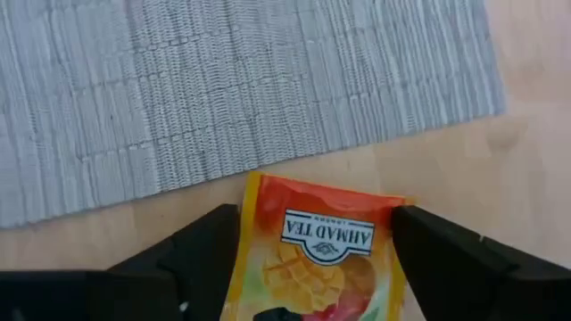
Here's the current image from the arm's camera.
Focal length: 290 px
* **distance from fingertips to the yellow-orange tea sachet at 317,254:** 17 mm.
